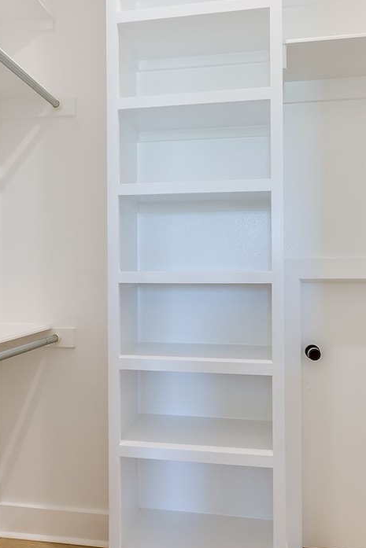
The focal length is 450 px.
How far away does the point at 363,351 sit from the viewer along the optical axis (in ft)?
5.46

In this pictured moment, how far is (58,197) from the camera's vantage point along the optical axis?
1.83 meters

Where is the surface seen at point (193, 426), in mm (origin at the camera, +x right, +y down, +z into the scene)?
(38, 546, 1612)

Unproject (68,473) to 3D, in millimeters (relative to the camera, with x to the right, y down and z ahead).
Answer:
(-456, 801, 1835)

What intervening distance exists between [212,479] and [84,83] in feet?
5.35

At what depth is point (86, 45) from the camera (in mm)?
1789

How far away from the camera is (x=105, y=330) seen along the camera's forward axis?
1807 mm

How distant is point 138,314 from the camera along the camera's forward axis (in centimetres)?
176

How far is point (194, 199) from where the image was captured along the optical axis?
5.23 feet

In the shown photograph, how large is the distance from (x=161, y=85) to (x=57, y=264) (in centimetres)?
82

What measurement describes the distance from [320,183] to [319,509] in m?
1.24

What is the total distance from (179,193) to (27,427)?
1169 mm

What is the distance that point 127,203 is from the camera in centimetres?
158

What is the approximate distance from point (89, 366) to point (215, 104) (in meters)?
1.11

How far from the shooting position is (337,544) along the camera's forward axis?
1.69 metres

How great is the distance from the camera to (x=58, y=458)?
1845mm

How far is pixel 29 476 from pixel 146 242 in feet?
3.51

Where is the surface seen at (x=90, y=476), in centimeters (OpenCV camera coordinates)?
(-37, 81, 182)
